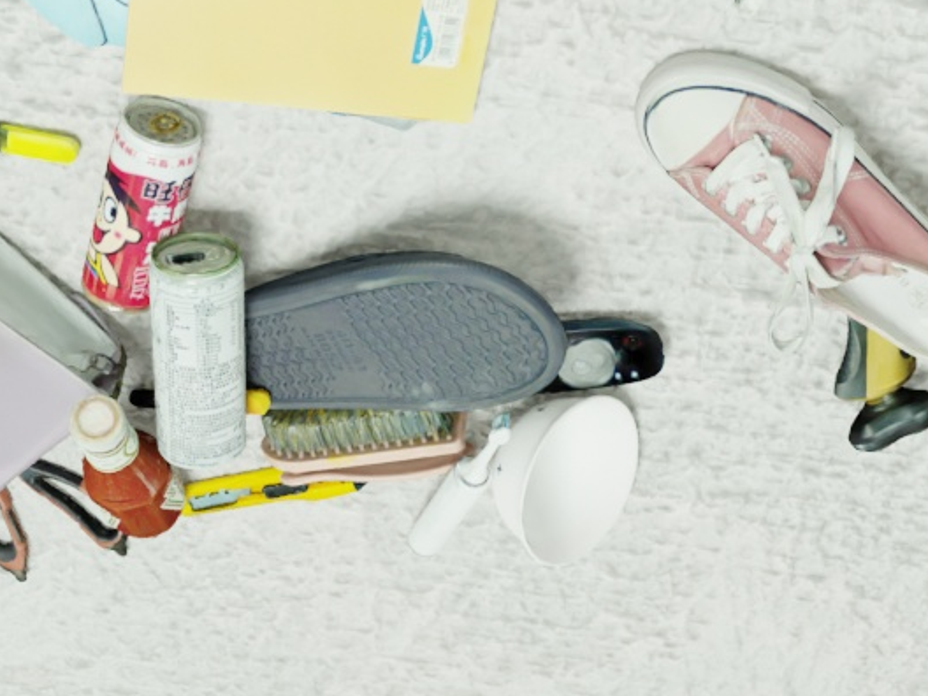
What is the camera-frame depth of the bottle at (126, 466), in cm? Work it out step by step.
Edge pixels: (80, 402), (162, 533)
True size across the line of sight ≈ 10.3 cm
Size in pixels = sqrt((162 - 80)^2 + (533 - 402)^2) = 155 px
Focal length ≈ 1610 px
Depth = focal length * true size / size in pixels = 1610 * 10.3 / 155 = 107.0 cm
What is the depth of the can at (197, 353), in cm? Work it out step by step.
Edge pixels: (197, 232), (198, 473)
True size across the line of sight ≈ 15.1 cm
Size in pixels = sqrt((198 - 197)^2 + (473 - 232)^2) = 241 px
Depth = focal length * true size / size in pixels = 1610 * 15.1 / 241 = 100.9 cm
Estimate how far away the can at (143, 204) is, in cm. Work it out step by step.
Edge pixels: (167, 99), (118, 308)
True size across the line of sight ≈ 13.4 cm
Size in pixels = sqrt((167 - 118)^2 + (308 - 99)^2) = 215 px
Depth = focal length * true size / size in pixels = 1610 * 13.4 / 215 = 100.3 cm
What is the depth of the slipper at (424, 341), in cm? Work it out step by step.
Edge pixels: (246, 330), (565, 330)
True size across the line of sight ≈ 20.3 cm
Size in pixels = 565 - 246 = 319 px
Depth = focal length * true size / size in pixels = 1610 * 20.3 / 319 = 102.5 cm
